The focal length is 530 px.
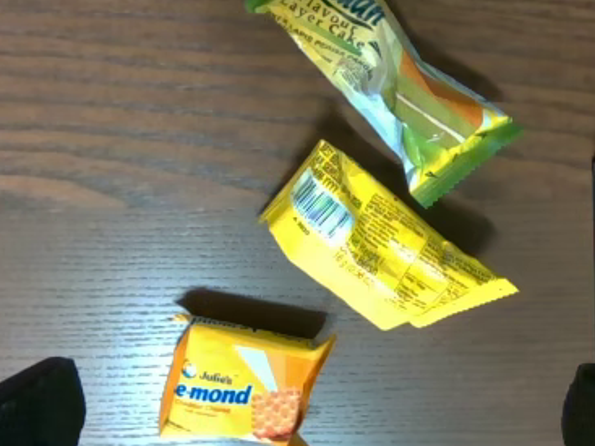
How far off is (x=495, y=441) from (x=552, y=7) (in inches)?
8.75

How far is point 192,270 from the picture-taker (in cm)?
25.3

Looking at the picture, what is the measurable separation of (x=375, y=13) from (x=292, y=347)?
0.147 meters

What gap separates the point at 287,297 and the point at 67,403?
6.60 inches

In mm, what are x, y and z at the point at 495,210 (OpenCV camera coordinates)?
(98, -6, 256)

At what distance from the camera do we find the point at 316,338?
0.263 m

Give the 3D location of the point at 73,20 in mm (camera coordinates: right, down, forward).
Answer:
(-98, -89, 230)

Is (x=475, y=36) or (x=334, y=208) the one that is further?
(x=475, y=36)

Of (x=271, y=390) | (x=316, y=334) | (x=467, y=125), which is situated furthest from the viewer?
(x=316, y=334)

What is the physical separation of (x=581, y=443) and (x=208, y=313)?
0.192 m

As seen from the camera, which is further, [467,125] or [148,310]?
[148,310]

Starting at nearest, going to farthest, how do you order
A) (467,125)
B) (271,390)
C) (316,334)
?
(467,125)
(271,390)
(316,334)

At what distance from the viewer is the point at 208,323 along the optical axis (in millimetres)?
242

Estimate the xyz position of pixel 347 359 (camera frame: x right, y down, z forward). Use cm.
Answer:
(2.5, 6.8, 26.6)

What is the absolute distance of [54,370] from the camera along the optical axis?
0.296ft

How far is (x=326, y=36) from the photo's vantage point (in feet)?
0.701

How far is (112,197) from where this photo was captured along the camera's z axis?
0.245 metres

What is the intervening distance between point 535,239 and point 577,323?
5.2cm

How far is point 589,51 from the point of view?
24.3 centimetres

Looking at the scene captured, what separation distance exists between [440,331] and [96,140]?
189mm

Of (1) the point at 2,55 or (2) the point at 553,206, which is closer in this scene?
(1) the point at 2,55

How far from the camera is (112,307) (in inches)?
10.03

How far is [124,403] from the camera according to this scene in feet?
0.866
